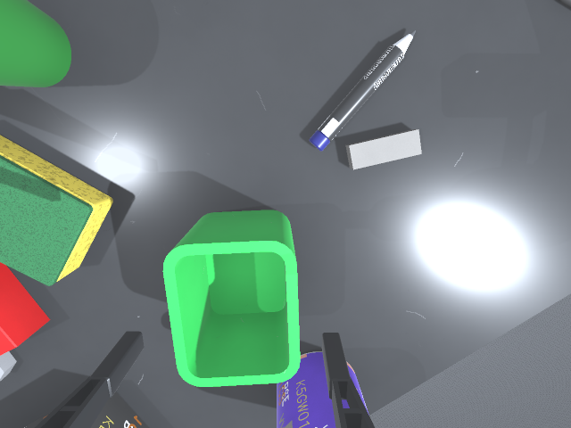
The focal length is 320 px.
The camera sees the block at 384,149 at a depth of twenty-three centimetres.
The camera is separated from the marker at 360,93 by twenty-two centimetres.
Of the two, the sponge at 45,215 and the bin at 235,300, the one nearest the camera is the sponge.
